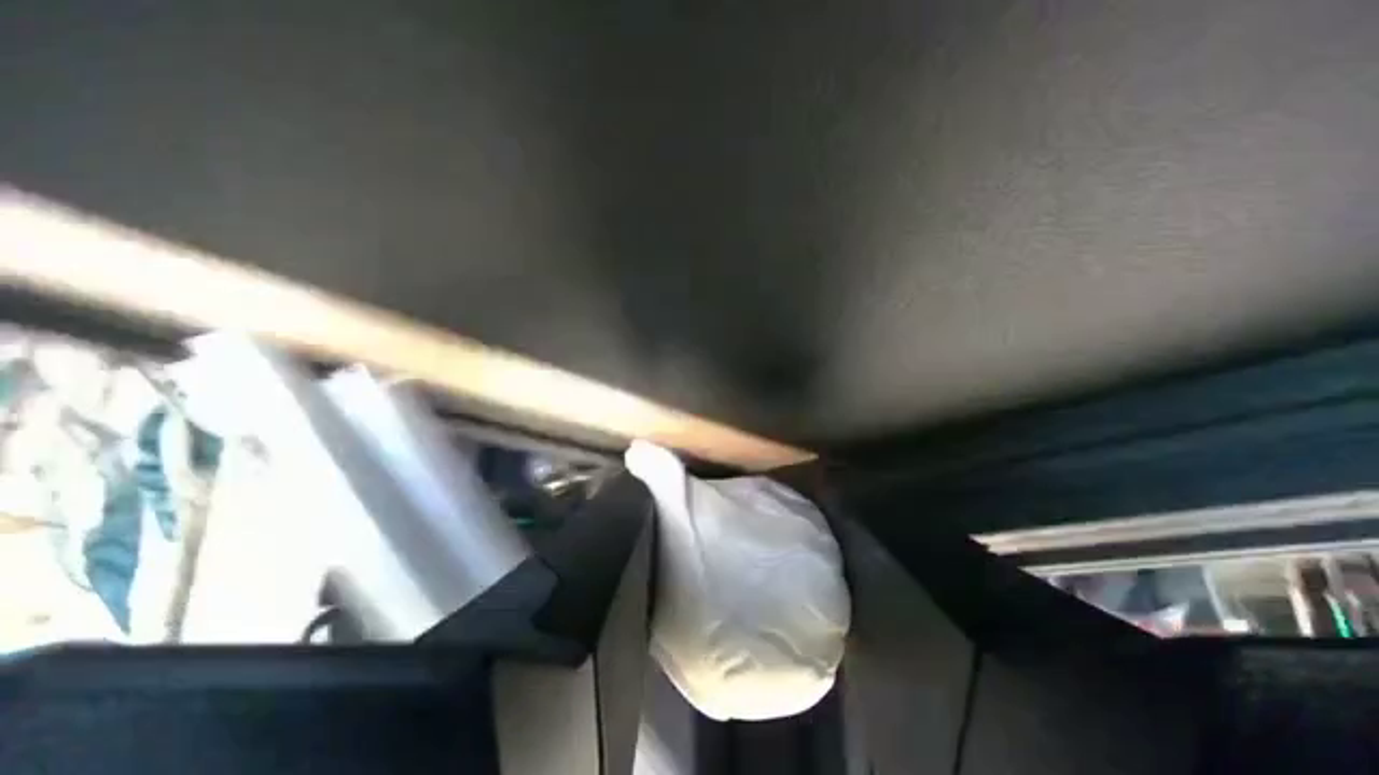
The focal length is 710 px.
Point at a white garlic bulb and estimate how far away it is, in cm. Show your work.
Pixel: (744, 593)
Edges: (731, 479), (762, 719)
Apparent size = √((762 − 731)² + (719 − 479)²) = 242 px
Actual size ≈ 3.2 cm
Distance from the camera = focal length × actual size / apparent size = 710 × 3.2 / 242 = 9.4 cm
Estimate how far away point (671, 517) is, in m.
0.10
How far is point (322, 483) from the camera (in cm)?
9.3
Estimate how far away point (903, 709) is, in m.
0.07
